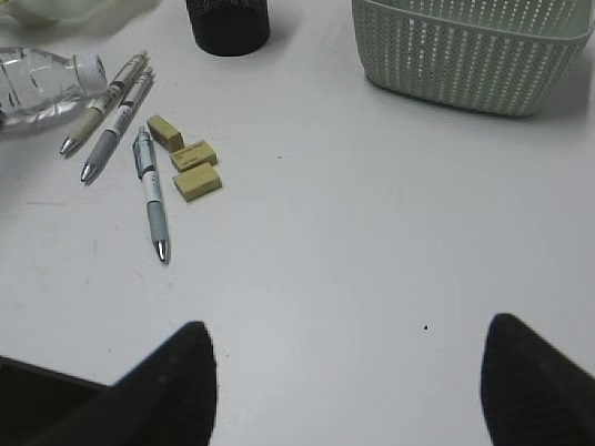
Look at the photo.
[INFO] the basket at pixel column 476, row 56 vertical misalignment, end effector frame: Up 3.1 centimetres
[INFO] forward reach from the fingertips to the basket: 35.8 centimetres
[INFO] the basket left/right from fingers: Right 10.7 centimetres
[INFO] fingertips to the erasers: 35.2 centimetres
